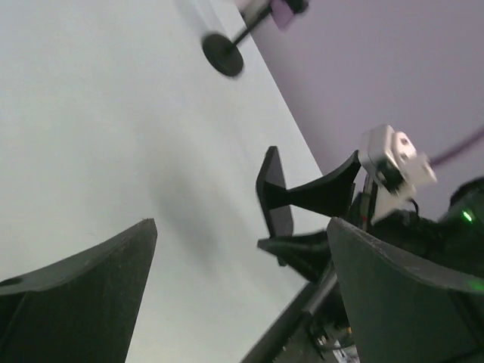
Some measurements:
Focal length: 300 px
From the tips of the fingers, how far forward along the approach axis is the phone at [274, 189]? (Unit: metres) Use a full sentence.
The forward offset of the phone at [274, 189] from the gripper's fingertips along the gripper's axis is 0.137 metres.
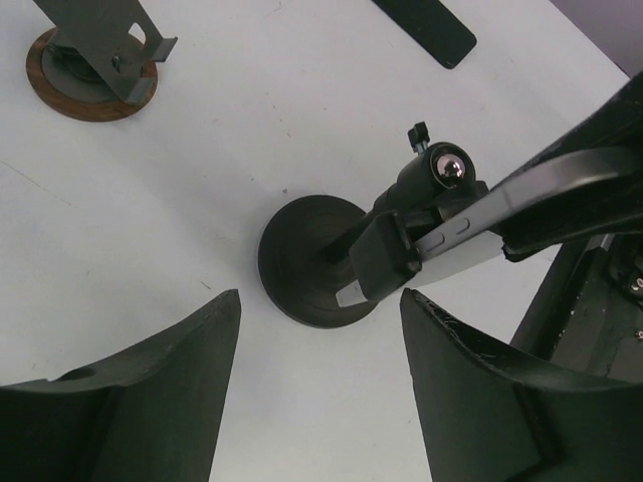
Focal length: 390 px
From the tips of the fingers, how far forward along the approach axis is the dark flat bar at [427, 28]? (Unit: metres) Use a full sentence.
The forward offset of the dark flat bar at [427, 28] from the gripper's fingertips along the gripper's axis is 0.403 metres.
